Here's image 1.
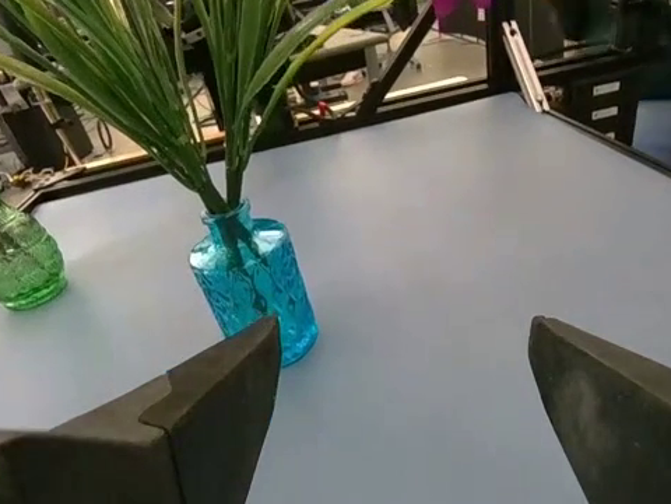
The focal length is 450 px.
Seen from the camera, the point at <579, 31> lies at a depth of 75.6 cm.
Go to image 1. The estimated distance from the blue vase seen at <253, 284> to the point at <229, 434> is 20.2 cm.
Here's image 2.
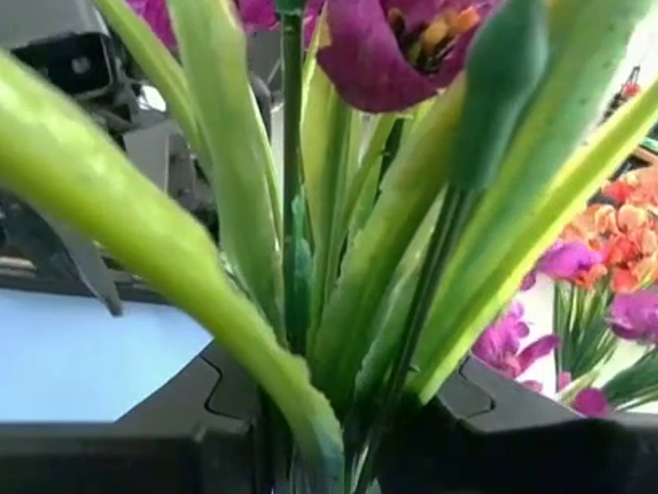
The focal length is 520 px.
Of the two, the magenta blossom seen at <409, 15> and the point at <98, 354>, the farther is the point at <98, 354>.
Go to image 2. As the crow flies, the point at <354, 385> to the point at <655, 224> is 36.4 cm.
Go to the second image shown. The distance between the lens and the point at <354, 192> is 7.9 cm.
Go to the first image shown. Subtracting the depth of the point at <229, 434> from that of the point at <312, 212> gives 41.3 cm.
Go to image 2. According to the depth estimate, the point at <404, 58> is 6.9 cm from the camera.
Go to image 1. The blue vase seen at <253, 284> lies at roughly 27.8 cm from the camera.
